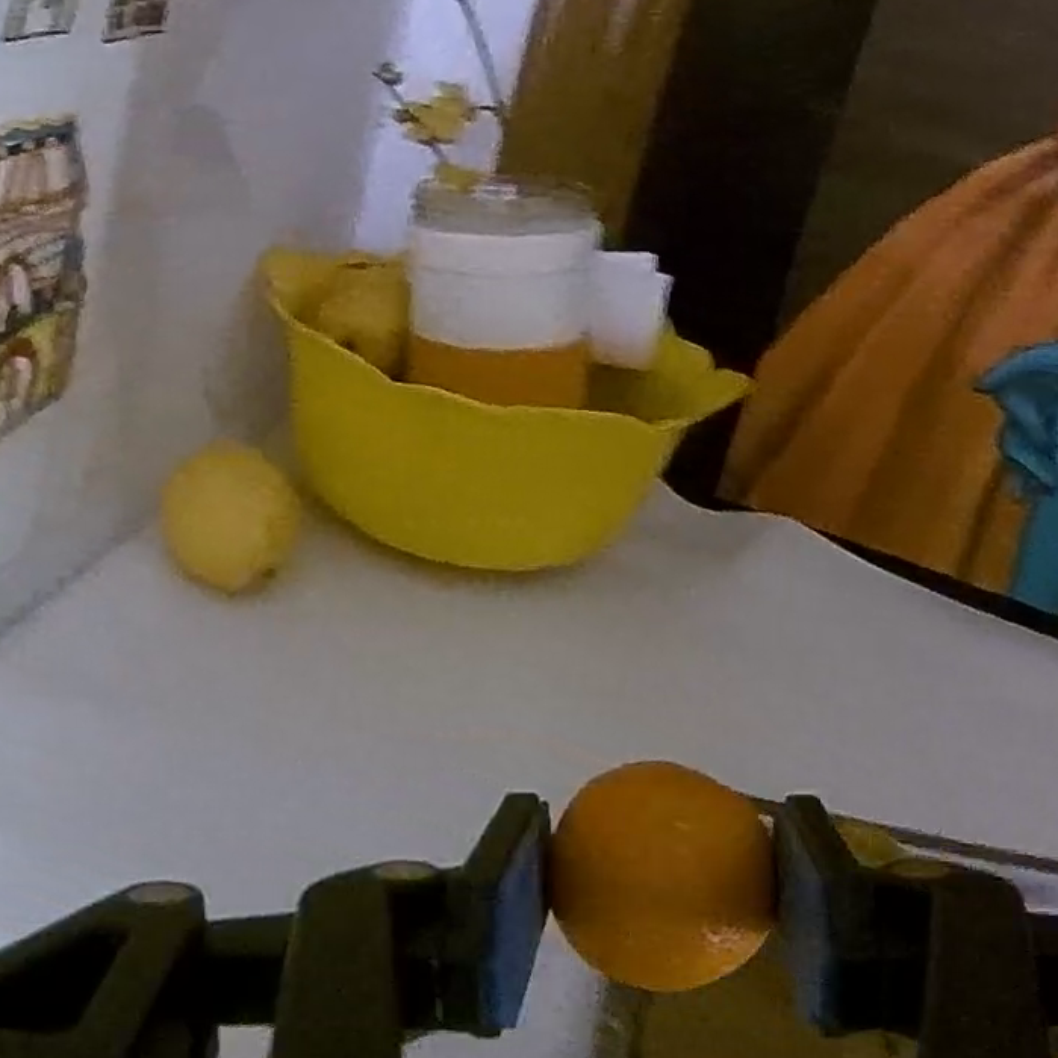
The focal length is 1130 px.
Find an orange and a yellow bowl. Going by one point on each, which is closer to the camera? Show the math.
Orange: at (662, 865), depth ≈ 14.0 cm
Yellow bowl: at (460, 482), depth ≈ 43.9 cm
Compare the depths: 14.0 < 43.9
Answer: orange
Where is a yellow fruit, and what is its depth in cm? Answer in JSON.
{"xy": [233, 516], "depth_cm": 40.5}
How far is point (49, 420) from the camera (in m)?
0.34
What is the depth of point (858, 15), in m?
0.70
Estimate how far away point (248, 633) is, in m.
0.40
